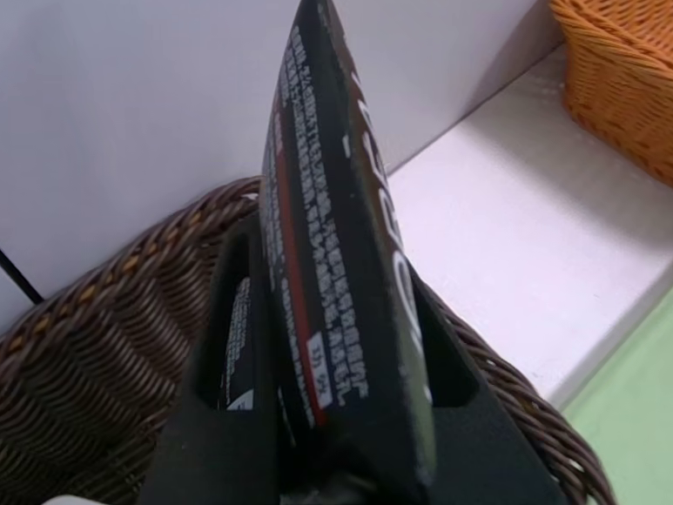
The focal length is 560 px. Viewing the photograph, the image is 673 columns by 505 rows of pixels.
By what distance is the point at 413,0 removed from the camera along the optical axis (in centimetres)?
26.2

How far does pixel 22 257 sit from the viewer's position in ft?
0.606

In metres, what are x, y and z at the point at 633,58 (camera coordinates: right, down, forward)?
(0.161, -0.107, 0.330)

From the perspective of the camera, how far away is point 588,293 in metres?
0.354

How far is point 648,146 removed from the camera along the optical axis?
386 millimetres

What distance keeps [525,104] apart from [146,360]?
12.70 inches

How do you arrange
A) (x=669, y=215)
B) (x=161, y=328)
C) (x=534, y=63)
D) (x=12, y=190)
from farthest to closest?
(x=534, y=63) > (x=669, y=215) > (x=161, y=328) > (x=12, y=190)

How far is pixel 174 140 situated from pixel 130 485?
0.172m

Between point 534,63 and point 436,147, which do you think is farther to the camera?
point 534,63

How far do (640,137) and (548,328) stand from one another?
145mm

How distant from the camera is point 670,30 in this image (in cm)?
46.0

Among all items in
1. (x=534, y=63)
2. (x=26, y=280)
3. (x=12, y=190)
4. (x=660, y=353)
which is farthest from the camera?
(x=534, y=63)

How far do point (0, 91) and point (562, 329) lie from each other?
0.309m

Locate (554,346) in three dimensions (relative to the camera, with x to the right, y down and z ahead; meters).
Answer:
(0.121, 0.053, 0.334)

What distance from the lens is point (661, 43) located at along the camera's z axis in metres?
0.452

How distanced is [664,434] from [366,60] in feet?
0.804

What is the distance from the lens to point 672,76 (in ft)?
1.061

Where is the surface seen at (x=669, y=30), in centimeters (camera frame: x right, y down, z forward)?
(25.0, -16.9, 45.9)

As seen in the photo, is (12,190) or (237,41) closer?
(12,190)

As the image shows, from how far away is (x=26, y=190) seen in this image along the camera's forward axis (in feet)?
0.550

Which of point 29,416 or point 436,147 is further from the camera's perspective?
point 436,147

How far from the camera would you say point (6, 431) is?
212mm

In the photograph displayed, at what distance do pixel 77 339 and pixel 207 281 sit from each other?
6.3cm
